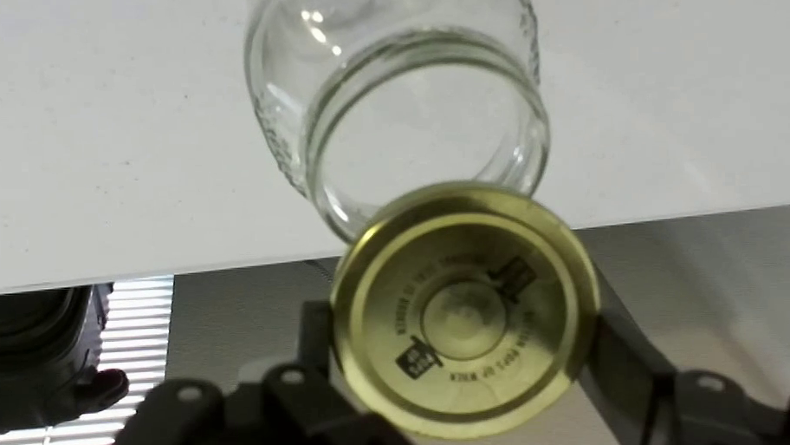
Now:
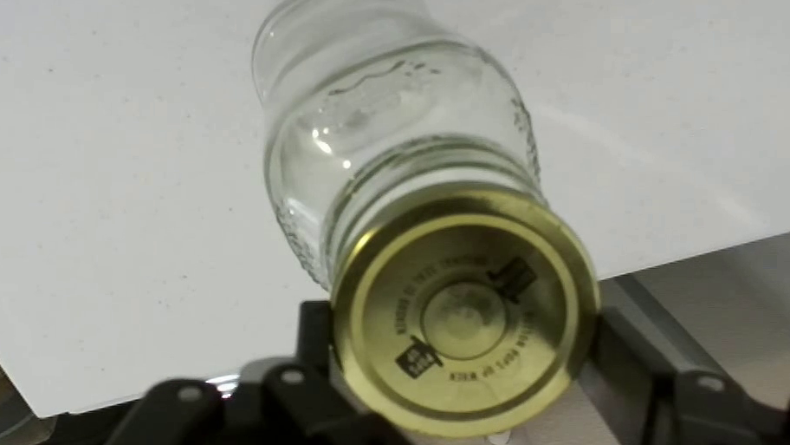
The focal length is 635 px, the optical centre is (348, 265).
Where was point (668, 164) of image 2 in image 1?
[639, 123]
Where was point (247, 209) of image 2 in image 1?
[206, 100]
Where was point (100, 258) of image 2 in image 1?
[38, 129]
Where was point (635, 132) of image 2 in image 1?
[615, 84]
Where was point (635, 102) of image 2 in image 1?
[622, 53]
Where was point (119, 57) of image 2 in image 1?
out of view
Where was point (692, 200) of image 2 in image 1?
[654, 164]
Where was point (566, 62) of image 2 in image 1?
out of view
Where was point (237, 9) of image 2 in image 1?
out of view
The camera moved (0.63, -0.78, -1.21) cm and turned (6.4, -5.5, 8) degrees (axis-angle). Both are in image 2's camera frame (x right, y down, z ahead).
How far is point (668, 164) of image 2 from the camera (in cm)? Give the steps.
Match in image 1: (639, 123)
Lens distortion: small
With the camera's turn undone = (639, 123) rotated by (-6.4, 5.5, -8) degrees = (690, 147)
Disparity in x = 690 - 668 = 22 px
Pixels from centre = 690 - 348 = 342 px
Depth = (focal length · move right - pixels from centre · move ahead) / disparity = (635 · 0.63 - 342 · (-1.21)) / 22 = (400.05 - (-413.82)) / 22 = 813.87 / 22 = 37.0 cm
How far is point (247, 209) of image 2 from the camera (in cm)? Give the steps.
Match in image 1: (206, 100)
Lens distortion: small
With the camera's turn undone = (206, 100) rotated by (-6.4, 5.5, -8) degrees = (255, 192)
Disparity in y = 192 - 209 = -17 px
Pixels from centre = 192 - 265 = -73 px
Depth = (focal length · move down - pixels from centre · move ahead) / disparity = (635 · (-0.78) - (-73) · (-1.21)) / (-17) = (-495.3 - 88.33) / (-17) = -583.63 / (-17) = 34.3 cm
